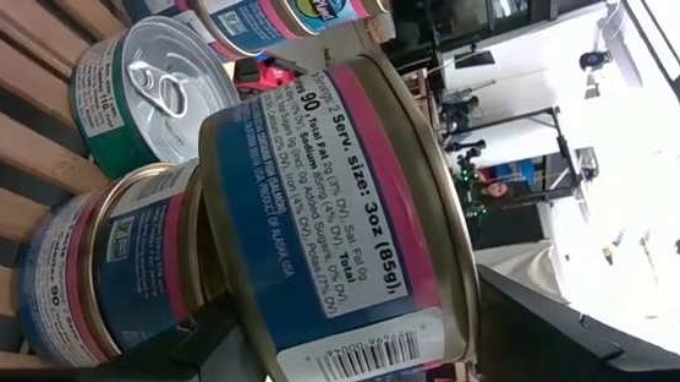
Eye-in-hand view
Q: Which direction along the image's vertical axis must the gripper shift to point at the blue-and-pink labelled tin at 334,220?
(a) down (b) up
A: b
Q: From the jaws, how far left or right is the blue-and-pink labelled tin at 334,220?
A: left 1.2 centimeters
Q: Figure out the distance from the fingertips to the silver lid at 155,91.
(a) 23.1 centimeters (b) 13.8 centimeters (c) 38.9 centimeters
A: b
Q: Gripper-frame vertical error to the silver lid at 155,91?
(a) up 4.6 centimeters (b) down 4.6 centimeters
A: a
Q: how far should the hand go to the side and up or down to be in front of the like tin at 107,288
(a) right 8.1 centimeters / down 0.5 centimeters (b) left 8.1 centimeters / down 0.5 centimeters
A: b
